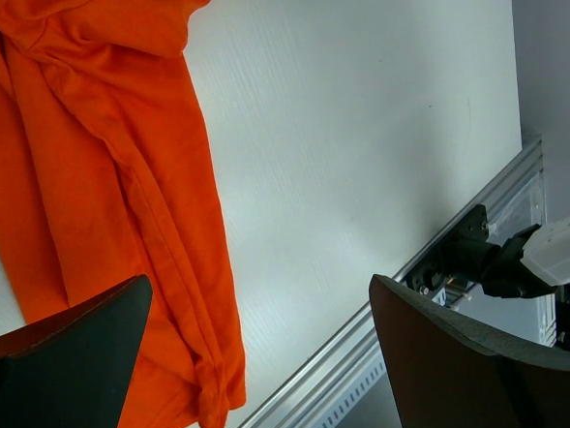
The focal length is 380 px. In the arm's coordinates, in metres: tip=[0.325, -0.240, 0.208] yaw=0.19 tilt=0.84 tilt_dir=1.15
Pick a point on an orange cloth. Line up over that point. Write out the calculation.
Orange cloth: pixel (78, 131)
Going straight down, the gripper lands at: (136, 216)
Offset right in the image ≈ -0.036 m
Offset up in the image ≈ 0.065 m
Image right, in the arm's axes = (cos(yaw), sin(yaw)) = (cos(0.19), sin(0.19)) = (0.982, 0.189)
Image up, in the arm's axes = (-sin(yaw), cos(yaw)) = (-0.189, 0.982)
Move = offset right × image right + offset up × image up = -0.036 × (0.982, 0.189) + 0.065 × (-0.189, 0.982) = (-0.048, 0.057) m
Goal = tip + move = (0.325, -0.240) + (-0.048, 0.057) = (0.277, -0.183) m
Length of the move = √((-0.048)² + 0.057²) = 0.075 m
Lined up before the move (within 0.02 m)? 0.075 ≥ 0.02, so no
